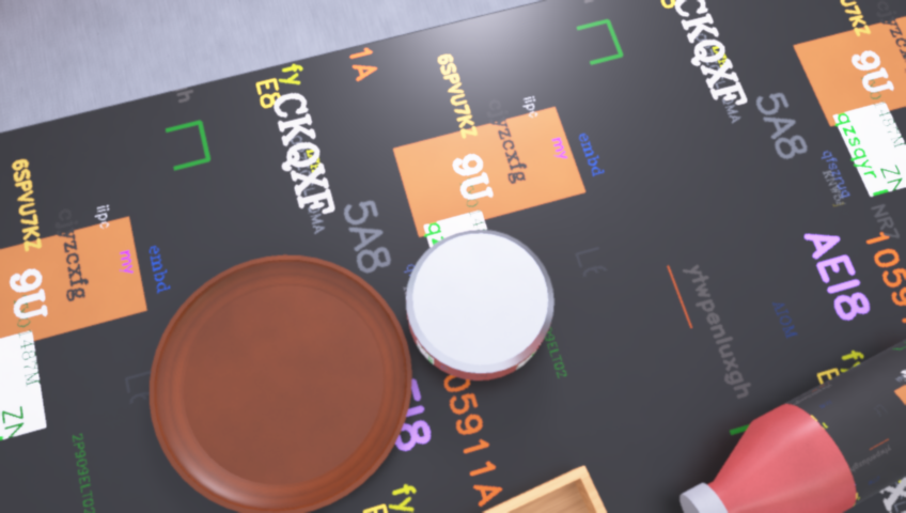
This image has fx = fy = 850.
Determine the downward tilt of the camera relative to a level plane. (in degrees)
About 73°
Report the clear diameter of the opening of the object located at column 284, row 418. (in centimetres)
About 15 cm
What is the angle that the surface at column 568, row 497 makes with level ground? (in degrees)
About 0°
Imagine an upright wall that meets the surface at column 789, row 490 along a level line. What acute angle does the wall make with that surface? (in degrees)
About 62°
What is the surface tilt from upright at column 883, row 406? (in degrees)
About 73°
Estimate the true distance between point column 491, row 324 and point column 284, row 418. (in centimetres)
About 13 cm
